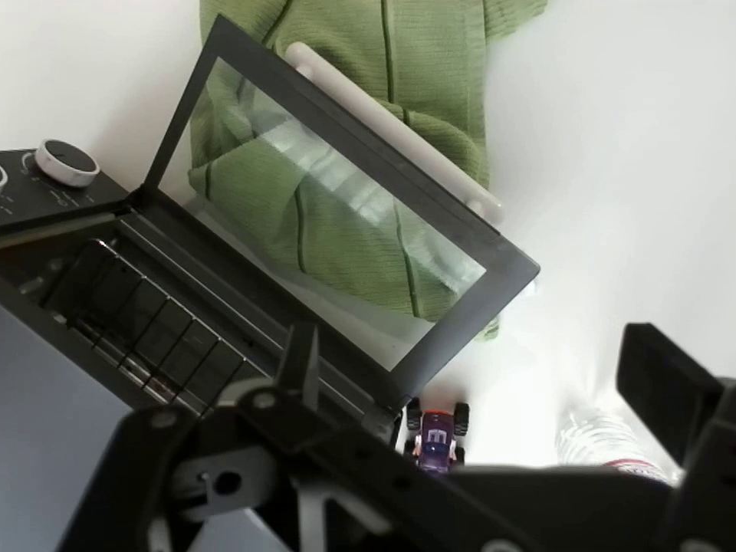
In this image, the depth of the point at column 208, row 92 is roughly 16.2 inches.
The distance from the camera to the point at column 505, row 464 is 19.8 inches.
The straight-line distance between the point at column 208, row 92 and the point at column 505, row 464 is 15.6 inches.
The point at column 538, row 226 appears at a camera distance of 18.3 inches.
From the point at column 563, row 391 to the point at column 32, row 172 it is 17.9 inches.
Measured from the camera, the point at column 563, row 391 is 19.2 inches away.
